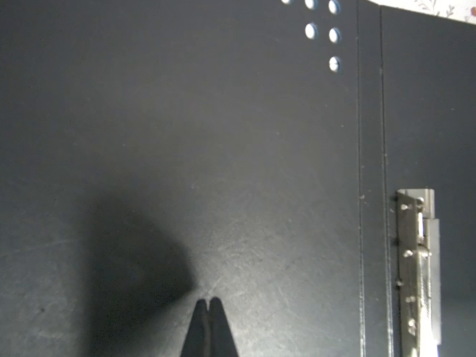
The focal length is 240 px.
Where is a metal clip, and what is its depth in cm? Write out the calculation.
Location: (417, 223)
Opposite edges: (399, 289), (440, 288)
Size in pixels = √((440 - 399)² + (289 - 288)²) = 41 px
Actual size ≈ 2.5 cm
Depth = focal length · actual size / size in pixels = 240 · 2.5 / 41 = 14.6 cm
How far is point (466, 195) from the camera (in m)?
0.158
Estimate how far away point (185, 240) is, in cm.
10.9
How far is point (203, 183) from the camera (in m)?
0.112
